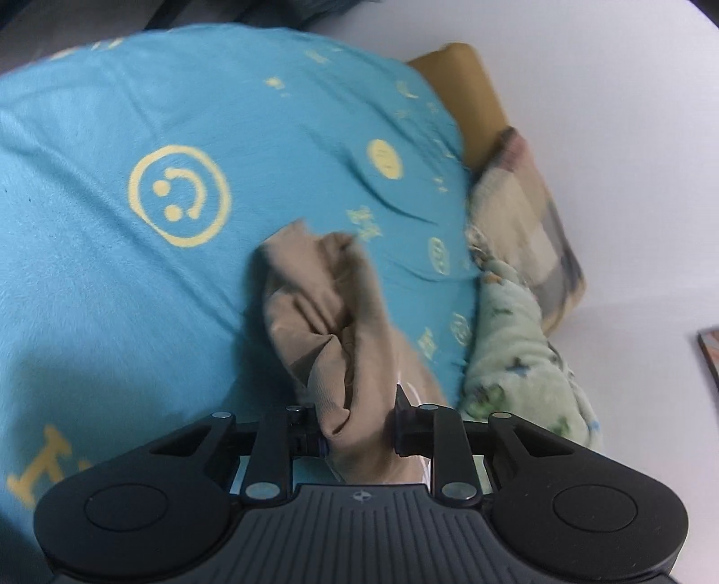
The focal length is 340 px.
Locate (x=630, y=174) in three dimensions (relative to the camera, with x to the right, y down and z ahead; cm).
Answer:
(91.9, -47.3, 80.6)

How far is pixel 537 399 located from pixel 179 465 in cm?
56.8

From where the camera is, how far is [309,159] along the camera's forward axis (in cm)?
29.2

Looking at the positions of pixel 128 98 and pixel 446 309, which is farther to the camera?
pixel 446 309

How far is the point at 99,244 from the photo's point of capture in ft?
0.435

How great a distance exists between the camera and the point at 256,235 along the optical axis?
228 millimetres

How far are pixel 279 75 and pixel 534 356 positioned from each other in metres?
0.602

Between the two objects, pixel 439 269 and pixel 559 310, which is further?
pixel 559 310

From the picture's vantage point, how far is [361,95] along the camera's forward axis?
40.8 centimetres

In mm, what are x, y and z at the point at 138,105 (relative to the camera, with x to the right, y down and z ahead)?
(-148, -136, 151)

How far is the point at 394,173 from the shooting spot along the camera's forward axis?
455 millimetres

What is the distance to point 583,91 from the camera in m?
0.724

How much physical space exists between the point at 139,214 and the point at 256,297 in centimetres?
9.6

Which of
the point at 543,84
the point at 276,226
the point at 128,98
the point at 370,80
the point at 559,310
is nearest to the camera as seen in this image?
the point at 128,98

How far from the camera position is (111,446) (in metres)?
0.123

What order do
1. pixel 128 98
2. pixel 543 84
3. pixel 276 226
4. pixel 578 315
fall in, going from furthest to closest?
pixel 578 315, pixel 543 84, pixel 276 226, pixel 128 98

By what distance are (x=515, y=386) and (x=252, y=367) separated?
0.458m

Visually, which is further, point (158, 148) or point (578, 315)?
point (578, 315)

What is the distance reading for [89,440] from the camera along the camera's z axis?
11.4 cm

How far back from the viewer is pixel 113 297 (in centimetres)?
13.8

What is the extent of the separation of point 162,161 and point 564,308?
1.190 meters

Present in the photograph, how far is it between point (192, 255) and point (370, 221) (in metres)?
0.230

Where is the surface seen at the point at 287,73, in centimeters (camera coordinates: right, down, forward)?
(-8.1, -25.4, 28.4)
